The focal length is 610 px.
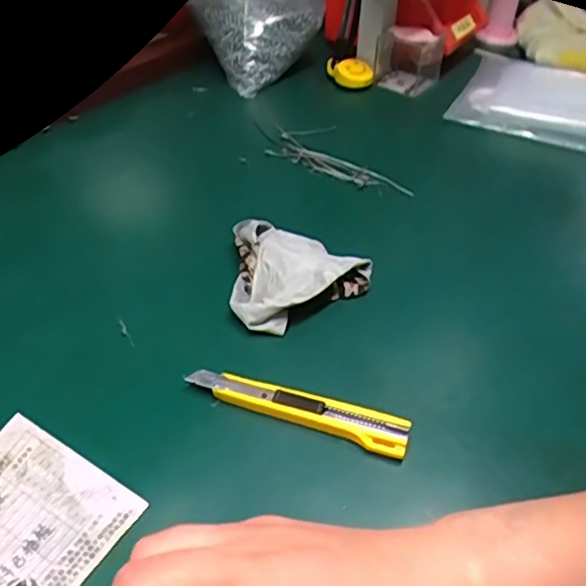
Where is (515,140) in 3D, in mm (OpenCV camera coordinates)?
(216, -148, 590)

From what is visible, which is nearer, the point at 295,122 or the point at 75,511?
the point at 75,511

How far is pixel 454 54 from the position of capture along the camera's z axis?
29.08 inches

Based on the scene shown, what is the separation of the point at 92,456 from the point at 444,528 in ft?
1.532

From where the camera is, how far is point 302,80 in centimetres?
72.3

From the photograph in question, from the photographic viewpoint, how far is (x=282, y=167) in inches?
22.13

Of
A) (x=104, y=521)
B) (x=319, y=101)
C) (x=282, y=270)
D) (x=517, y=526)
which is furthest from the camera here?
(x=319, y=101)

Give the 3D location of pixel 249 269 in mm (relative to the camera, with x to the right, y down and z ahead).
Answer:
(-31, -17, 424)

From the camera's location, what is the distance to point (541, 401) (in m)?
0.796

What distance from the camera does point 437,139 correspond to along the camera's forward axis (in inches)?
25.71

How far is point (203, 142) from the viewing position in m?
0.596

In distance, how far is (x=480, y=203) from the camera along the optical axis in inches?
25.48

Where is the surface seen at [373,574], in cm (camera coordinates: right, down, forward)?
(2.6, 9.1, 19.7)

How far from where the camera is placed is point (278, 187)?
1.845 feet

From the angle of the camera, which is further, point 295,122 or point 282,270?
point 295,122

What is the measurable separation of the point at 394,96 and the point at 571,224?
0.242m

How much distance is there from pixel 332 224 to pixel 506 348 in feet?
1.099

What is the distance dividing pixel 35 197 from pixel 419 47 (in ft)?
1.402

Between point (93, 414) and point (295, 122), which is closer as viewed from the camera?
point (93, 414)

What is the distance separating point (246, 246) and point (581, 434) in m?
0.571

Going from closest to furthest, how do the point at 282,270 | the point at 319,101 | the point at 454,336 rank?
the point at 282,270
the point at 319,101
the point at 454,336

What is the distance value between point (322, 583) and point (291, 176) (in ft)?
1.379

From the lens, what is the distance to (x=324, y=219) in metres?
0.562
